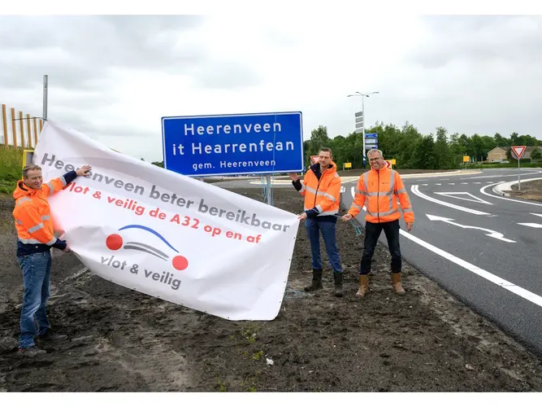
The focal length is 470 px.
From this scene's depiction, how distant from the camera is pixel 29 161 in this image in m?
5.28

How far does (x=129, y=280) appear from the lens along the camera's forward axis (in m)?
5.01

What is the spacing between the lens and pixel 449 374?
370 cm

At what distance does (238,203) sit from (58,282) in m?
3.83

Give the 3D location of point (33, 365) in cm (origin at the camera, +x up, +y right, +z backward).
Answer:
(-143, -210, -418)

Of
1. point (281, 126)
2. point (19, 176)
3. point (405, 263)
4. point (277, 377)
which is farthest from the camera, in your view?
point (19, 176)

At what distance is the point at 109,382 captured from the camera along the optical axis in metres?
3.76

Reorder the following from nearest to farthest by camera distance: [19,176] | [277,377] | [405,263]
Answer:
1. [277,377]
2. [405,263]
3. [19,176]

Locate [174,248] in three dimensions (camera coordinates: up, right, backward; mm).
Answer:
(-487, -1044, -5064)

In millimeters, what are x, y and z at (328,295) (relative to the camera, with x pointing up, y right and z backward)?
(-1233, 773, -6203)

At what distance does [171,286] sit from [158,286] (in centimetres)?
14

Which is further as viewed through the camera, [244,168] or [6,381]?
[244,168]

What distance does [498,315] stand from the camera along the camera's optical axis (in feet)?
17.0

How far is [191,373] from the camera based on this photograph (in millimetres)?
3912

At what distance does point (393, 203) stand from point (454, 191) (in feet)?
79.0

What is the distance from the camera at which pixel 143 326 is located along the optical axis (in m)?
5.18

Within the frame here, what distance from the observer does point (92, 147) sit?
5.32 meters

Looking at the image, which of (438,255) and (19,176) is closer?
(438,255)

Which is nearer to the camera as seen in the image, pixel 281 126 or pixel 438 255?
pixel 281 126

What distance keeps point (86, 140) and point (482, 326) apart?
4773 mm

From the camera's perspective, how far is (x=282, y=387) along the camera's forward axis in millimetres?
3575

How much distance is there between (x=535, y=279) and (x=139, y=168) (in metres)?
5.74

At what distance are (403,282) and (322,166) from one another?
2.18 meters
